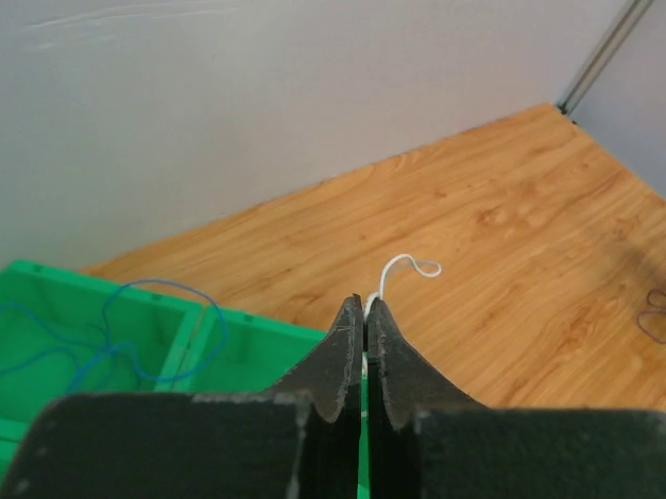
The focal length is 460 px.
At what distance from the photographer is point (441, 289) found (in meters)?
0.529

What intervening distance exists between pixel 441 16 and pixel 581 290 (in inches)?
14.98

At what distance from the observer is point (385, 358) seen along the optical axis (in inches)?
3.68

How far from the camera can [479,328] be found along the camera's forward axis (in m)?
0.507

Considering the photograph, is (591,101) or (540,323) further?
(591,101)

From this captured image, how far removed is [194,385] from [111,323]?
0.096 meters

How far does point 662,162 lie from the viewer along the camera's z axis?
0.804 m

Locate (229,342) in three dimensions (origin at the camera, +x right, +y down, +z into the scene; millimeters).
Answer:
(-86, 79, 396)

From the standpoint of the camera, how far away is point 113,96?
1.131ft

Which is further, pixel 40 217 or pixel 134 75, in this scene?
pixel 40 217

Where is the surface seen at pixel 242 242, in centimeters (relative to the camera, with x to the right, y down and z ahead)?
(-9.7, -0.7, 51.1)

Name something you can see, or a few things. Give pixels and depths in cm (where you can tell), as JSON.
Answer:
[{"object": "loose thin blue wire", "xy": [156, 281]}, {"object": "thin white flexible wire", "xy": [421, 267]}, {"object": "green plastic compartment tray", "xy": [18, 288], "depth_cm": 37.8}]

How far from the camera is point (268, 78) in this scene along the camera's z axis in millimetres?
415

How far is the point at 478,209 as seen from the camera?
0.627 meters

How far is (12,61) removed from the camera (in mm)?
291

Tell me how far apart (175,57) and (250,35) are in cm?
6.2

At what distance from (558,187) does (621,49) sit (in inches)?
12.91
